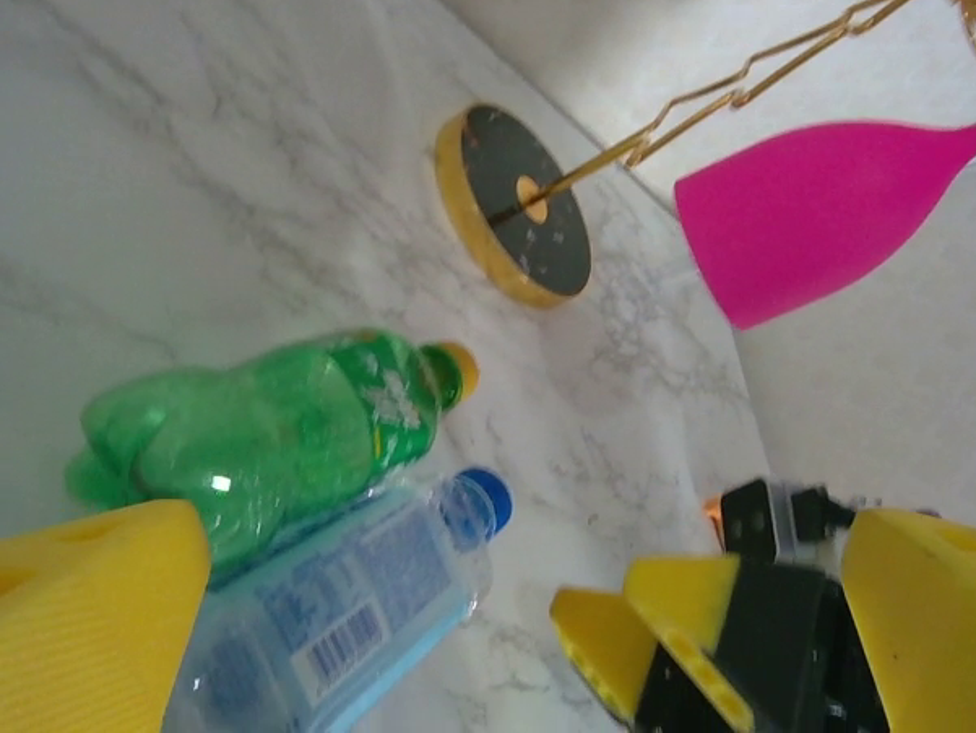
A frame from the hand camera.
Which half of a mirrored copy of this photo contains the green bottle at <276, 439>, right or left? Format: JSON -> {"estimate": "right"}
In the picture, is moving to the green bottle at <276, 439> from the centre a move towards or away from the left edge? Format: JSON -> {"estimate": "towards"}
